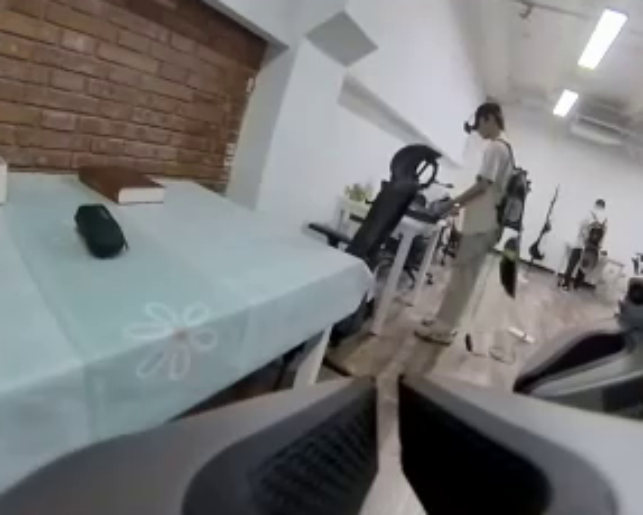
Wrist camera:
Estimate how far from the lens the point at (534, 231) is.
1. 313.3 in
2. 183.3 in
2
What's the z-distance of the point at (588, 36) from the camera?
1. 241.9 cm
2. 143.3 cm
1
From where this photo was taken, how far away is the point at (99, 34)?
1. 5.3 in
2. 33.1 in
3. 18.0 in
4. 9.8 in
2
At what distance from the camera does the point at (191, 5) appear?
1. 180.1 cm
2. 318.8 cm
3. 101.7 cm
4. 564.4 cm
3
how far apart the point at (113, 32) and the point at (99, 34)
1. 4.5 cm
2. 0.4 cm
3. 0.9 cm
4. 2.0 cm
1
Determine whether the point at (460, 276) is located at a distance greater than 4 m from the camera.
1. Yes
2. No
2
